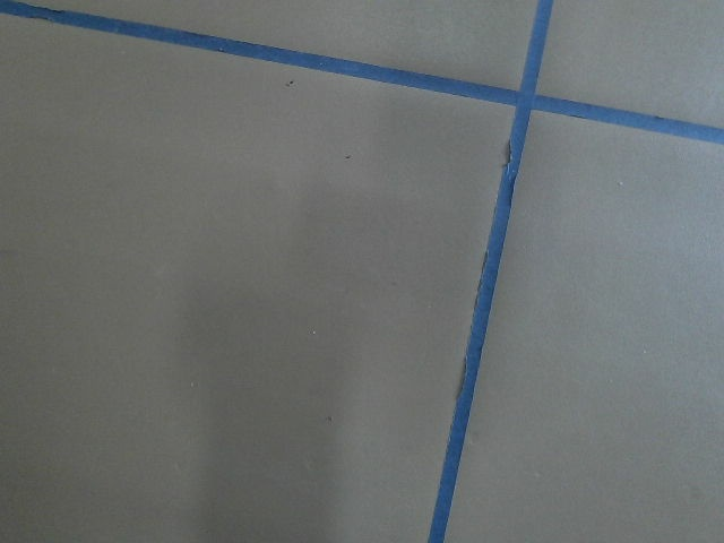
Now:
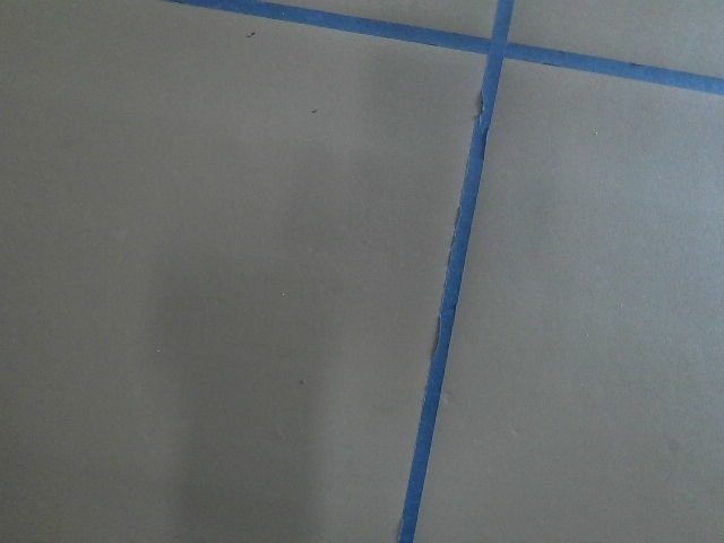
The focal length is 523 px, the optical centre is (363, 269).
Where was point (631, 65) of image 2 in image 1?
[656, 118]
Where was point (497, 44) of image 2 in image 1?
[525, 96]
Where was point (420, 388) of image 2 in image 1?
[445, 428]
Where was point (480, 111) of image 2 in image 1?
[508, 160]
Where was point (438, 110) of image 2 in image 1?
[467, 158]
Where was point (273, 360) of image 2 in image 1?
[302, 396]
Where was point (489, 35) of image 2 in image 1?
[517, 88]
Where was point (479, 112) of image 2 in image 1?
[507, 161]
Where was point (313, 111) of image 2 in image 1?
[347, 157]
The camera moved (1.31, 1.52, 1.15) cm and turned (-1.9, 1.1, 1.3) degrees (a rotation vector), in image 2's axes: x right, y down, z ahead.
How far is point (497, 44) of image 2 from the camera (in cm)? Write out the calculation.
In image 1: (525, 96)
Lens distortion: small
Corrected for the turn = (525, 96) rotated by (1.9, -1.1, -1.3) degrees = (512, 74)
Disparity in y = 74 − 44 = 30 px
Pixels from centre = 74 − 269 = -195 px
Depth = (focal length × move down − pixels from centre × move ahead) ÷ disparity = (523 × 1.52 − (-195) × 1.15) ÷ 30 = (794.96 − (-224.25)) ÷ 30 = 1019.21 ÷ 30 = 34.0 cm
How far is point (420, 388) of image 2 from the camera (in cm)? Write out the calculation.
In image 1: (445, 428)
Lens distortion: small
Corrected for the turn = (445, 428) rotated by (1.9, -1.1, -1.3) degrees = (437, 407)
Disparity in y = 407 − 388 = 19 px
Pixels from centre = 407 − 269 = 138 px
Depth = (focal length × move down − pixels from centre × move ahead) ÷ disparity = (523 × 1.52 − 138 × 1.15) ÷ 19 = (794.96 − 158.7) ÷ 19 = 636.26 ÷ 19 = 33.5 cm
